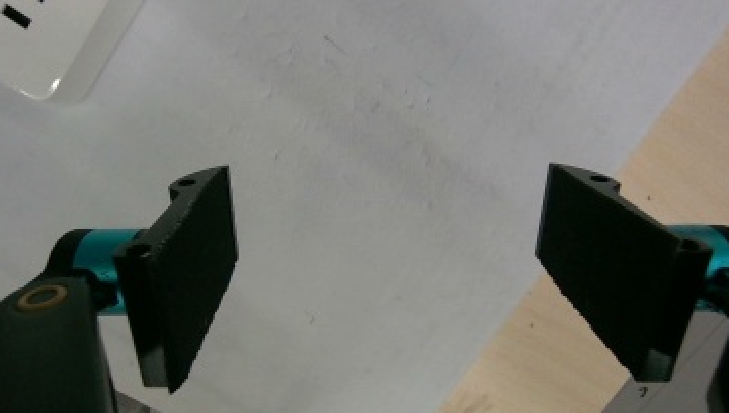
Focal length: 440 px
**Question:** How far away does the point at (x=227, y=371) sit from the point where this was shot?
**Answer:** approximately 26.4 cm

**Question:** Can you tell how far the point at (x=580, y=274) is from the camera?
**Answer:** approximately 9.9 cm

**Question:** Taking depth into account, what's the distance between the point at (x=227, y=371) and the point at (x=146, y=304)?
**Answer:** approximately 21.7 cm

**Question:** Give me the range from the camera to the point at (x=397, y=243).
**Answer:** approximately 26.2 cm

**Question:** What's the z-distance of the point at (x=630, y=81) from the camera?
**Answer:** approximately 26.3 cm

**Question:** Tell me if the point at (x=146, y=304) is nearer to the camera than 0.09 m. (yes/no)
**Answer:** yes

